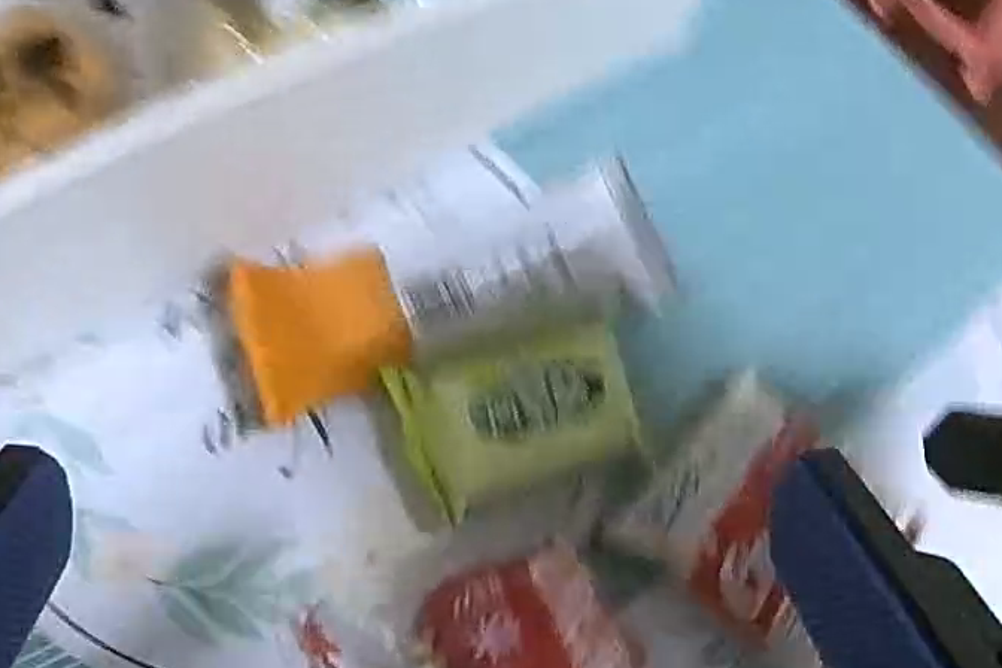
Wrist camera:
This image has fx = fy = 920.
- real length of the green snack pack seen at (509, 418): 0.06 m
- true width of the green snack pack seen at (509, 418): 0.04 m
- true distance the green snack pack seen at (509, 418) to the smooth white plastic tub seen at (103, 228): 0.12 m
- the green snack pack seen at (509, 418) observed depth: 0.24 m
